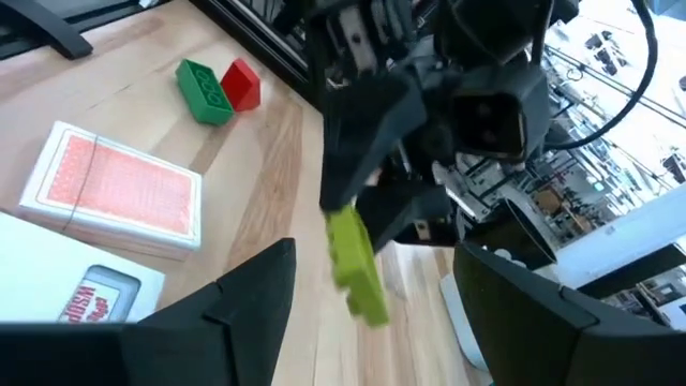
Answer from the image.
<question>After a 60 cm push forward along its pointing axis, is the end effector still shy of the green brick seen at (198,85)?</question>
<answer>No.</answer>
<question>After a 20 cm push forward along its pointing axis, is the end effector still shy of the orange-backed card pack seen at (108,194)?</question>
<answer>No.</answer>
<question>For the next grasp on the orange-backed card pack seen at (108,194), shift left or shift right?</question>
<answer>Left.</answer>
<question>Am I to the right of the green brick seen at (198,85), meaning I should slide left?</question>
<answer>Yes.</answer>
